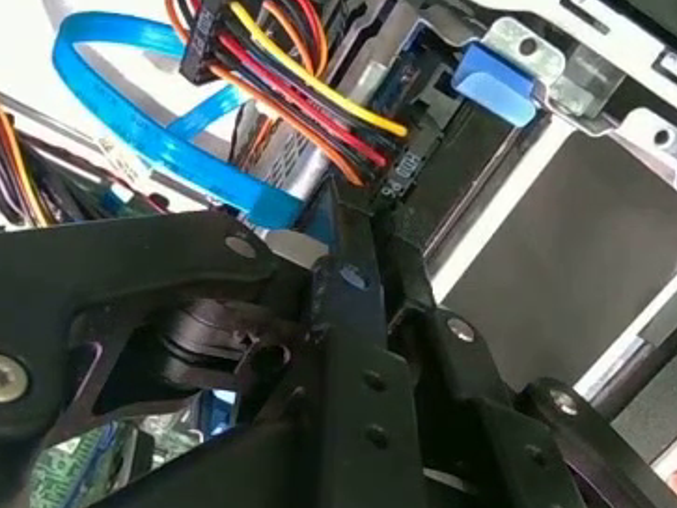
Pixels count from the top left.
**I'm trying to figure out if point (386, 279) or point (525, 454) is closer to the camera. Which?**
point (525, 454)

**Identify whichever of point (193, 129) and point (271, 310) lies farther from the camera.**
point (193, 129)

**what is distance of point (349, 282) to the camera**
0.121 meters

